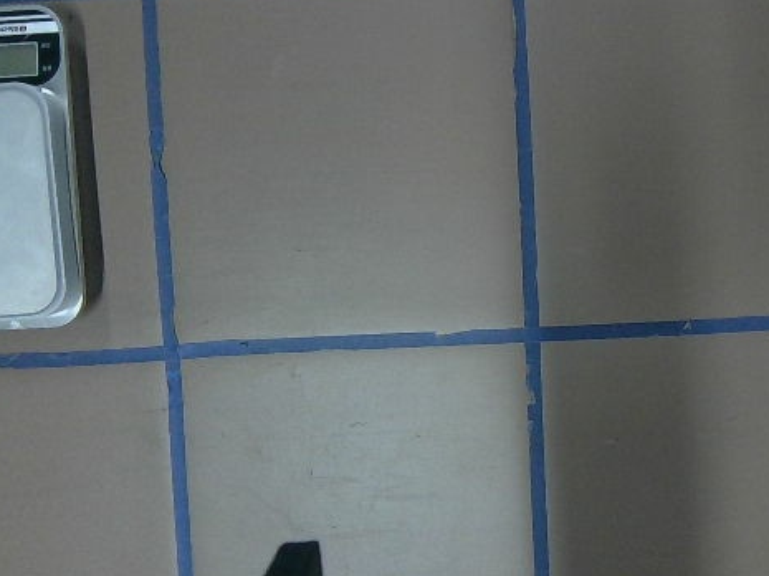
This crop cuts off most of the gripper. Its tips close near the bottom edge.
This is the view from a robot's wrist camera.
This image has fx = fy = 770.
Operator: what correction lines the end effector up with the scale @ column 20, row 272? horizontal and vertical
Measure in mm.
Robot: Left: 306 millimetres, then up: 26 millimetres.
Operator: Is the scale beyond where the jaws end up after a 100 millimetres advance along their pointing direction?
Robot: Yes.
